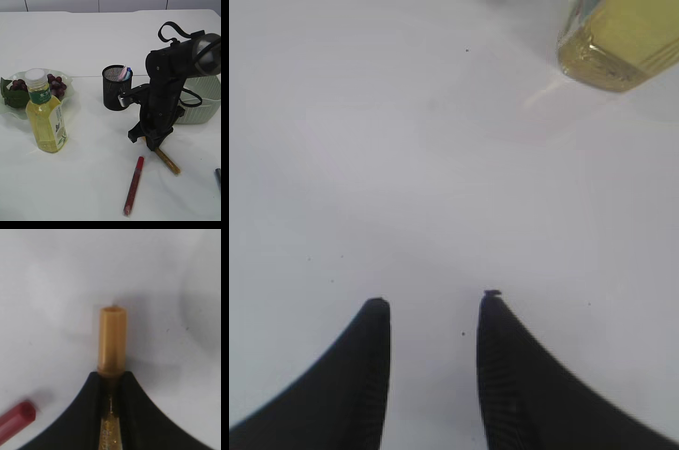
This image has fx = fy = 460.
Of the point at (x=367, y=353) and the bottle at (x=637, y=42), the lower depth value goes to the point at (x=367, y=353).
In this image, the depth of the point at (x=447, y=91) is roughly 30.6 cm.
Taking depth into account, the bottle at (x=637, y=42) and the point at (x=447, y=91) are 11.6 cm apart.
